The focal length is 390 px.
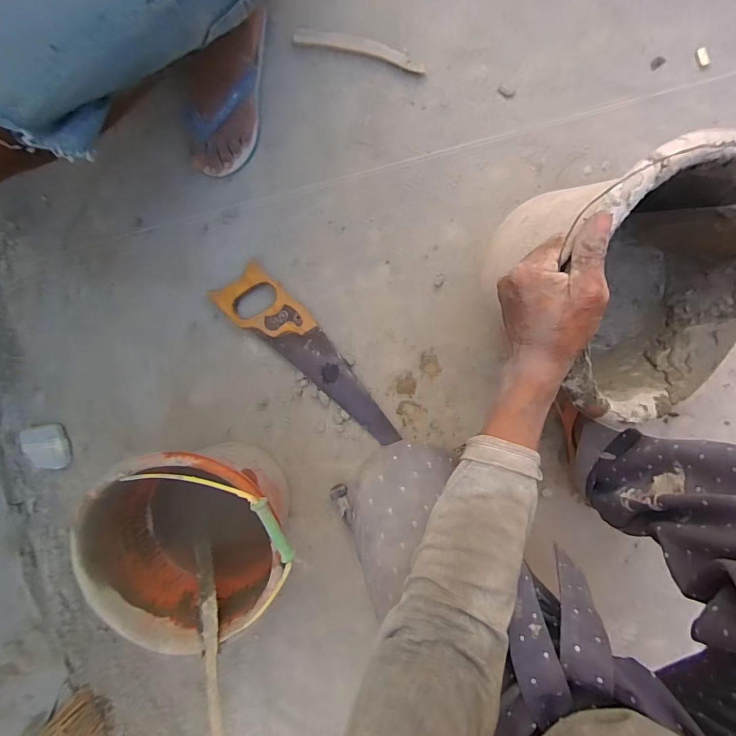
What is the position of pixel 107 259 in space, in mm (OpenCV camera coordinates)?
(-446, -186, 675)

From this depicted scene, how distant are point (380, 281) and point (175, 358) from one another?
15.14 inches

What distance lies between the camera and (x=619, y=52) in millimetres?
552

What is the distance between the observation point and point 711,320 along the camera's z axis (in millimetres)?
464

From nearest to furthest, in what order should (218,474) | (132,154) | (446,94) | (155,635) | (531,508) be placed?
(531,508)
(218,474)
(155,635)
(446,94)
(132,154)

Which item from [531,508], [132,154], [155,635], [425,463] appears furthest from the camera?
[132,154]

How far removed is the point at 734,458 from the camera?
338 millimetres

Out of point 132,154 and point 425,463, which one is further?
point 132,154

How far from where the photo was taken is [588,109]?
55.9 cm

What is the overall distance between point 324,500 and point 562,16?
81.0 cm

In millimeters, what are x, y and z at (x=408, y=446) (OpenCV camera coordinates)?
(43, 82, 411)

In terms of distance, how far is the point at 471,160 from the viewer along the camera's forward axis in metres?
0.584

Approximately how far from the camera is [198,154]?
61.4 cm

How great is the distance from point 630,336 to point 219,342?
62.3 cm

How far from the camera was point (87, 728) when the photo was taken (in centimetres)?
75.3

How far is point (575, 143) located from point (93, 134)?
23.69 inches

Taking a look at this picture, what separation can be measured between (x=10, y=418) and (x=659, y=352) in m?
1.048

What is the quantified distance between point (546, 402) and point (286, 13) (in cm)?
67.8

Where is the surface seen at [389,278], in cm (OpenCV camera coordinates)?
(3.4, -14.1, 61.8)

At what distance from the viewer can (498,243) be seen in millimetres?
470

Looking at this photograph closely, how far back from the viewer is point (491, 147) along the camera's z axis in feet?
1.896

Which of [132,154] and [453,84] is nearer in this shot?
[453,84]
